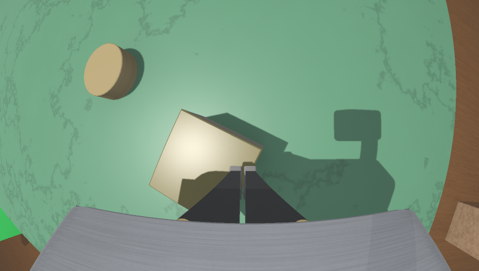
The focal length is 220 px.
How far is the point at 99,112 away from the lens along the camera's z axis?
19.2cm

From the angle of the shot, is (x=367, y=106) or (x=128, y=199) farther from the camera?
(x=128, y=199)

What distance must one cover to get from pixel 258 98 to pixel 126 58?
12.4 cm

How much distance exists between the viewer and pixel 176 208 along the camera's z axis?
0.180 meters

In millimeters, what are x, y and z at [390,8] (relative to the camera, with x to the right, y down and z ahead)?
(155, -130, 156)

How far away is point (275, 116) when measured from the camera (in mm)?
170

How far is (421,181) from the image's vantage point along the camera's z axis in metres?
0.151

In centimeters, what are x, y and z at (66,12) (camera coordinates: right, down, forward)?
(-25.6, -18.2, 20.8)

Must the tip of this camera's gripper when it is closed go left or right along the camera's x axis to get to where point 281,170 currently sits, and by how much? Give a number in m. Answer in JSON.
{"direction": "right", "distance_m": 0.032}

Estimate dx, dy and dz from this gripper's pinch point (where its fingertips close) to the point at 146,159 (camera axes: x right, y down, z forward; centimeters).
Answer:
(-8.7, 0.4, 7.6)

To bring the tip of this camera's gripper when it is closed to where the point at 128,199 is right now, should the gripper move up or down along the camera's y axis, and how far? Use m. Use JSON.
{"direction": "down", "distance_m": 0.045}

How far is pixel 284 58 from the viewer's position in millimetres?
170

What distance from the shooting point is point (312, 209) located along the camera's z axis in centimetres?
16.5

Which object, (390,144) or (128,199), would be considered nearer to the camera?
(390,144)

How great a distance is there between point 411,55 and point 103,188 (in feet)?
1.121

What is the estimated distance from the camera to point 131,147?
0.186m

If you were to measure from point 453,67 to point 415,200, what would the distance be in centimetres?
15.4

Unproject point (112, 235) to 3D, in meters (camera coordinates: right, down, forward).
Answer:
(-0.033, 0.026, 0.045)

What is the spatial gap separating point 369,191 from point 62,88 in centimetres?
35.5

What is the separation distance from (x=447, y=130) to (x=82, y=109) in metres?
0.394

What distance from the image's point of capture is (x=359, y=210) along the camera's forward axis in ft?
0.524

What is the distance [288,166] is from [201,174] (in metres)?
0.077

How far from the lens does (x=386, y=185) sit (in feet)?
0.514

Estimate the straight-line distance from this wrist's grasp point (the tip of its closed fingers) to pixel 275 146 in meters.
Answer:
0.068
